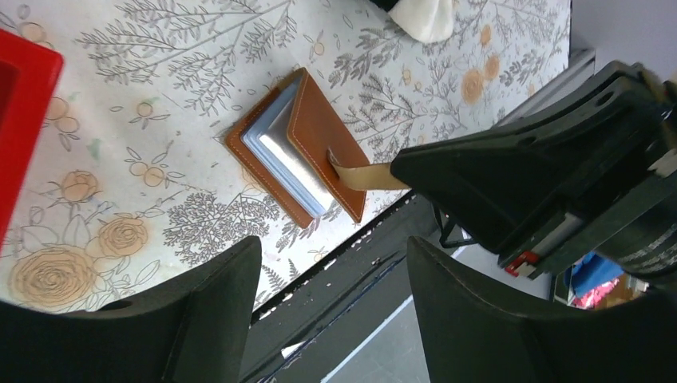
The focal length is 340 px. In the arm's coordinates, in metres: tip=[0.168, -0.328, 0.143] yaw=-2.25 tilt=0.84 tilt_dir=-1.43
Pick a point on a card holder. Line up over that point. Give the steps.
Card holder: pixel (318, 135)
Spot straight below the gripper: (228, 178)
Error right in the image ~ 0.054 m
Error up in the image ~ 0.032 m
Image right, in the arm's axes = (cos(yaw), sin(yaw)) = (cos(-2.25), sin(-2.25)) = (-0.628, -0.778)
Image up, in the arm's axes = (-sin(yaw), cos(yaw)) = (0.778, -0.628)
Move = error right * image right + error up * image up = 0.054 * (-0.628, -0.778) + 0.032 * (0.778, -0.628) = (-0.009, -0.062) m
New position = tip + move = (0.168, -0.328) + (-0.009, -0.062) = (0.159, -0.390) m
Distance to move = sqrt((-0.009)**2 + (-0.062)**2) = 0.063 m
Lined up before the move (within 0.02 m)? 0.063 >= 0.02, so no
